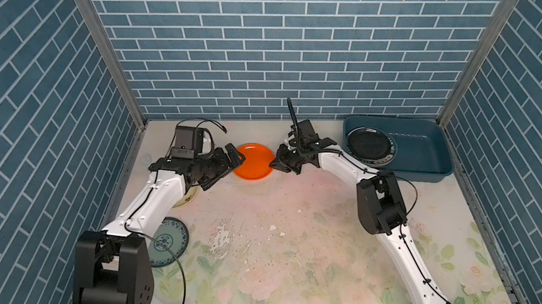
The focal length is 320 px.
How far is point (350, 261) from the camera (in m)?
0.892
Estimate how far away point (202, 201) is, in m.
1.022
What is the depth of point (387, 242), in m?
0.694
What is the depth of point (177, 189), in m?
0.604
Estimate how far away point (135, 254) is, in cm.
43.8
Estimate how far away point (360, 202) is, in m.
0.710
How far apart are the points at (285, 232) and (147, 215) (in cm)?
51.3
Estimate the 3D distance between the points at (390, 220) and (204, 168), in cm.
44.3
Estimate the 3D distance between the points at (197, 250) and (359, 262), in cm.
46.4
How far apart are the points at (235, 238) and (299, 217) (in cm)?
20.2
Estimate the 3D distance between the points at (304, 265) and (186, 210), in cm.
40.2
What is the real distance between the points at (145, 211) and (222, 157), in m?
0.302
